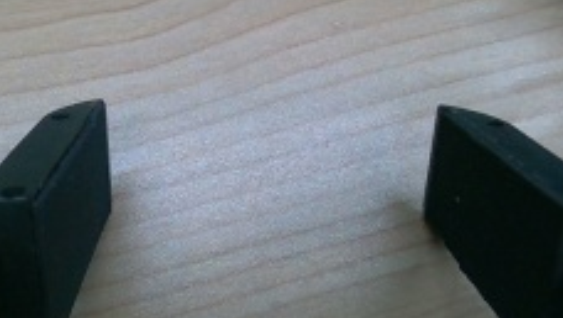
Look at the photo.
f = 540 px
What's the front-to-back distance from the spot at <537, 260> to the spot at <480, 1>, relative to the camera? Tell me briefly. About 6.8 cm.
What's the front-to-back distance from the spot at <139, 294> to the spot at <245, 6>, relative to the camera? Tell me briefly. About 3.0 cm.
depth from camera for the spot at <179, 205>
Tell me briefly. Estimated at 10.9 cm.
How far away from the viewer does the spot at <277, 144> sit? Answer in a sentence. The spot at <277, 144> sits about 11.8 cm away.
Is the spot at <85, 87> more distant from the camera than 5 cm? Reply YES or NO. YES.
Please estimate how far the spot at <139, 294> lies from the spot at <537, 260>. Answer in a sentence. It comes to 6.7 cm.
